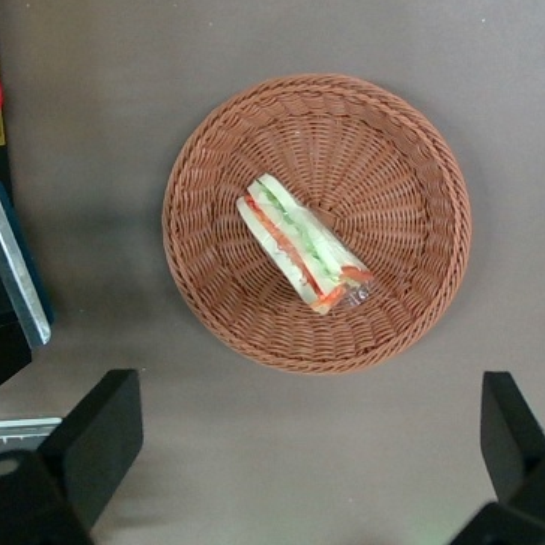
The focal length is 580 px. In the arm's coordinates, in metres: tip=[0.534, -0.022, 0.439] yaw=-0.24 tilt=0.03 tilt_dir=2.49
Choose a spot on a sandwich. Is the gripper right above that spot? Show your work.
Sandwich: at (306, 244)
Going straight down, the gripper lands at: (355, 180)
Gap right in the image: about -0.041 m
Gap up in the image: about -0.046 m
Image right, in the arm's axes = (cos(yaw), sin(yaw)) = (cos(-0.24), sin(-0.24)) = (0.971, -0.238)
Image up, in the arm's axes = (-sin(yaw), cos(yaw)) = (0.238, 0.971)
Move = gap right * image right + gap up * image up = -0.041 * (0.971, -0.238) + (-0.046) * (0.238, 0.971) = (-0.051, -0.035) m
New position = tip + move = (0.534, -0.022) + (-0.051, -0.035) = (0.483, -0.057) m
Distance to move = sqrt((-0.051)^2 + (-0.035)^2) = 0.062 m
Lined up (within 0.02 m)? 0.062 >= 0.02, so no
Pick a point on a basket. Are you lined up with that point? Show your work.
Basket: at (213, 141)
Going straight down, the gripper lands at: (355, 180)
Gap right in the image: about -0.132 m
Gap up in the image: about 0.042 m
Image right, in the arm's axes = (cos(yaw), sin(yaw)) = (cos(-0.24), sin(-0.24)) = (0.971, -0.238)
Image up, in the arm's axes = (-sin(yaw), cos(yaw)) = (0.238, 0.971)
Move = gap right * image right + gap up * image up = -0.132 * (0.971, -0.238) + 0.042 * (0.238, 0.971) = (-0.118, 0.072) m
New position = tip + move = (0.534, -0.022) + (-0.118, 0.072) = (0.416, 0.050) m
Distance to move = sqrt((-0.118)^2 + 0.072^2) = 0.138 m
Lined up (within 0.02 m)? 0.138 >= 0.02, so no
